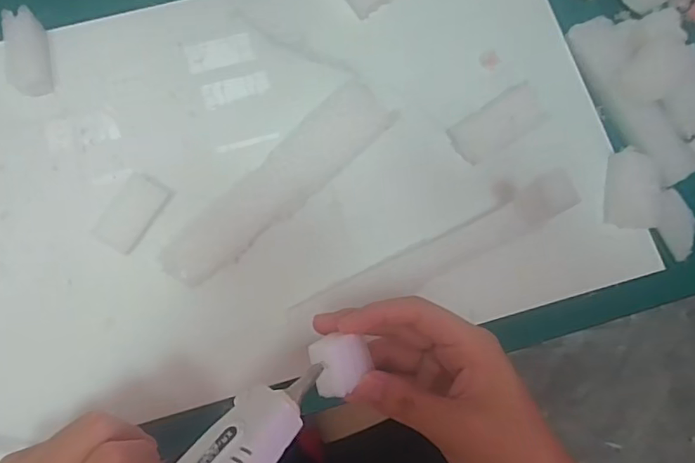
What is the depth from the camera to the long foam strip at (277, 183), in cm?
37.4
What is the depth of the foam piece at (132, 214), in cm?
37.0
